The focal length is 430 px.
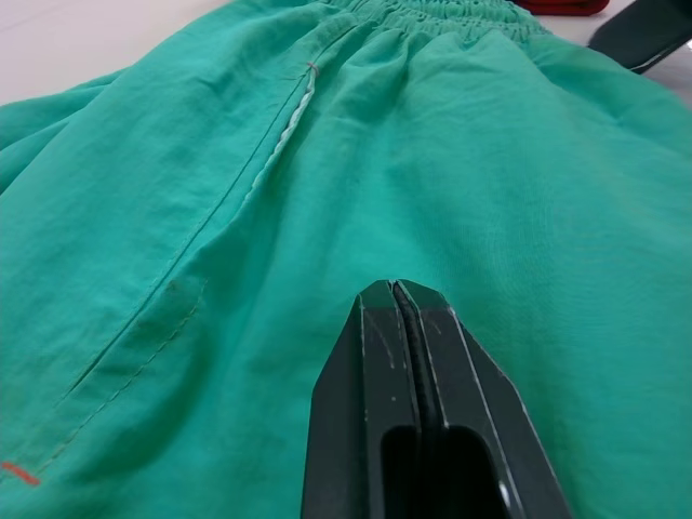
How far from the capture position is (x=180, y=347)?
82 millimetres

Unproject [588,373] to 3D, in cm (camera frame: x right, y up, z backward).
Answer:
(4.3, -2.1, -7.5)

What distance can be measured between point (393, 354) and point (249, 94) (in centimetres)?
10.0

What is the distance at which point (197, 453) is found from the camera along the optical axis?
76 millimetres

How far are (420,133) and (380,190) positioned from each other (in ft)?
0.078

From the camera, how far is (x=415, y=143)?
123mm

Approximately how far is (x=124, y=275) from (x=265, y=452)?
0.046 m

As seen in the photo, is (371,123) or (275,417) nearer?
(275,417)

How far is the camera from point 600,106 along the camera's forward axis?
0.143 m

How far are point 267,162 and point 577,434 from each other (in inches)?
3.55

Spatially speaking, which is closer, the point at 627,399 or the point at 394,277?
the point at 627,399

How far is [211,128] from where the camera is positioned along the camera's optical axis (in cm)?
11.9

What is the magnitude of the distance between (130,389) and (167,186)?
1.96 inches

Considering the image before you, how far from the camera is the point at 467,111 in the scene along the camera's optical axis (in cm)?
12.4

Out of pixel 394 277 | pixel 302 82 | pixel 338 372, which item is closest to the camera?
pixel 338 372

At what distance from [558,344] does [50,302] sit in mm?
99

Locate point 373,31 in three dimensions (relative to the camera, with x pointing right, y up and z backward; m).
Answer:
(0.011, 0.087, -0.162)

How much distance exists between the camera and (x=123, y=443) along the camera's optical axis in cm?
7.2

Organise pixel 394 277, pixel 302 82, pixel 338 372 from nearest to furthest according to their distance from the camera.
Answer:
pixel 338 372
pixel 394 277
pixel 302 82

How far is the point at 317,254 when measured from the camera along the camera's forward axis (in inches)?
3.95

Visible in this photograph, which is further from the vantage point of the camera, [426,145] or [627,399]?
[426,145]

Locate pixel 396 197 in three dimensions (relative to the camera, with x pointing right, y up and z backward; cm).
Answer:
(1.3, 1.6, -11.4)

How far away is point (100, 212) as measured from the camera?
98mm
